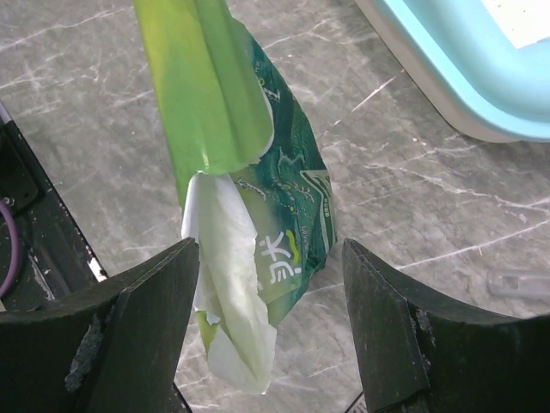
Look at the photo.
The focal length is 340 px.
- Which is at a greater distance from the camera, the spot at (285,210) or the spot at (438,276)?
- the spot at (438,276)
- How much farther from the camera is the spot at (131,261) than the spot at (388,274)? No need to be exact.
- 28 centimetres
- Could you estimate how far the spot at (479,237) is from the camera? No need to be exact.
- 34 centimetres
- Depth to the spot at (374,58), please. No need to be exact.
- 38 centimetres
- the depth at the spot at (534,66)? No need to be exact.
- 25 centimetres
- Tell me the distance between the spot at (438,276) and the spot at (285,210). No need to be exact.
- 20 centimetres
- What is the direct line distance between the spot at (479,237) and the spot at (131,261)? No need to be exact.
- 37 centimetres
